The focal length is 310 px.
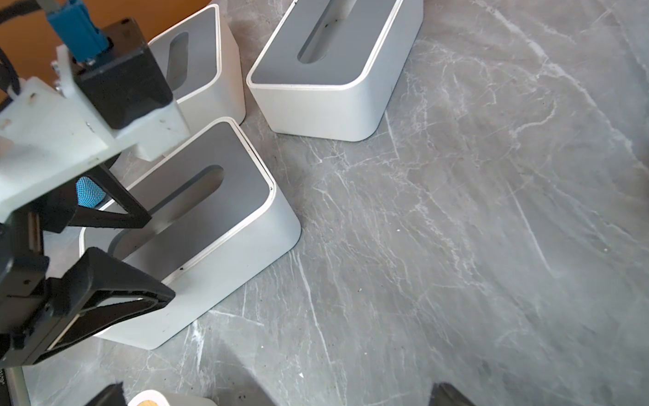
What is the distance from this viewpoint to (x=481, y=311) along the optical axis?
0.684 feet

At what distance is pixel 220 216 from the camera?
0.228 meters

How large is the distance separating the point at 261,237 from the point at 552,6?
33.1cm

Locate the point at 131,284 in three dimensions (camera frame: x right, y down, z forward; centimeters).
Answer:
(-10.5, 4.1, 15.2)

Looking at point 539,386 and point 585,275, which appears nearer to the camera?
point 539,386

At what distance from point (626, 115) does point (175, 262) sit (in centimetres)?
33.5

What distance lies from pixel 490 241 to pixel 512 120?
0.103 metres

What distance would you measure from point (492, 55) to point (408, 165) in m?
0.131

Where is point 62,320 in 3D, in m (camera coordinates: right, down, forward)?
(-0.124, 0.051, 0.126)

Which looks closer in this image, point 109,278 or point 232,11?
point 109,278

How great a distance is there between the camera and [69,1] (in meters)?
0.106

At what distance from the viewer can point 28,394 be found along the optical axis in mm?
259

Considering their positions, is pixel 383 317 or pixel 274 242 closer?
pixel 383 317

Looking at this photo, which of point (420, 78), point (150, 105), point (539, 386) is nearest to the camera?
point (150, 105)

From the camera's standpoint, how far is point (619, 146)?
244mm

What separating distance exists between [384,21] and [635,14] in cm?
19.6

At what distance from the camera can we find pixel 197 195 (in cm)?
25.3

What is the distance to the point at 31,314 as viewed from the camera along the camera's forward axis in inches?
4.90

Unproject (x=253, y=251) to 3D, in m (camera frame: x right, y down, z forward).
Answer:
(-0.058, 0.036, 0.239)

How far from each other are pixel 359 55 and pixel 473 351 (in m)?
0.222

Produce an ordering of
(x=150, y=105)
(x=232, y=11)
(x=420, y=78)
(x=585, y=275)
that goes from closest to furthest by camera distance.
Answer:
(x=150, y=105) → (x=585, y=275) → (x=420, y=78) → (x=232, y=11)

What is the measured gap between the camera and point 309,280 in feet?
0.811

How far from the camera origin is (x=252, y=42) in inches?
18.29
